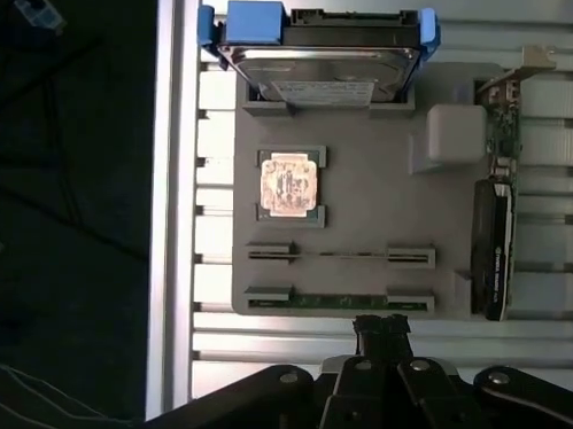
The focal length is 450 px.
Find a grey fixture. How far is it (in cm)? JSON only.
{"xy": [364, 196], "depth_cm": 36.3}
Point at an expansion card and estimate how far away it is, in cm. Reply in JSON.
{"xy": [496, 231], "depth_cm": 28.9}
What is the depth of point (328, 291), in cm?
36.3
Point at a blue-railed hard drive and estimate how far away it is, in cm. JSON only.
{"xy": [318, 64], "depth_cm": 23.3}
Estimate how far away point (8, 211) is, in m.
1.229
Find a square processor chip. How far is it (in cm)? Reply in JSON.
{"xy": [289, 182], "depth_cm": 35.1}
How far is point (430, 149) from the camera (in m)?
0.230
